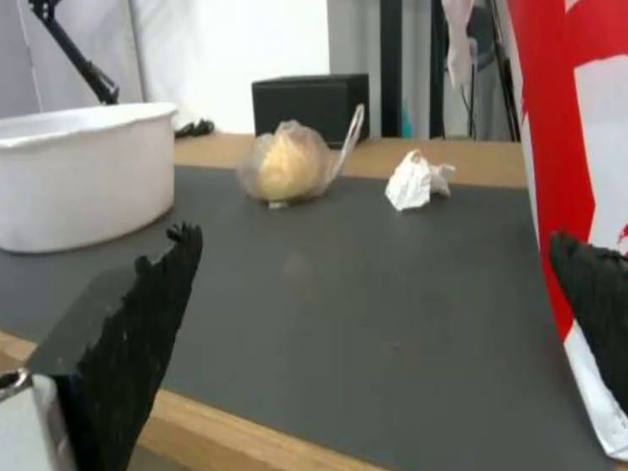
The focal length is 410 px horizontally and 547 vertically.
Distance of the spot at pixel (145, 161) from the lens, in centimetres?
45.9 centimetres or so.
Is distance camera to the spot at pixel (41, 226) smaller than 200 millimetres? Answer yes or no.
No
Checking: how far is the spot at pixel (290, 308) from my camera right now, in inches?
It's roughly 12.5 inches from the lens.
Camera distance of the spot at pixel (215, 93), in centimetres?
Depth: 104.2 centimetres.
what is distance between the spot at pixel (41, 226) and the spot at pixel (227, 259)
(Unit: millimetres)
Looks like 190 millimetres.
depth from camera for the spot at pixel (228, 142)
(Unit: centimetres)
93.5 centimetres or so.
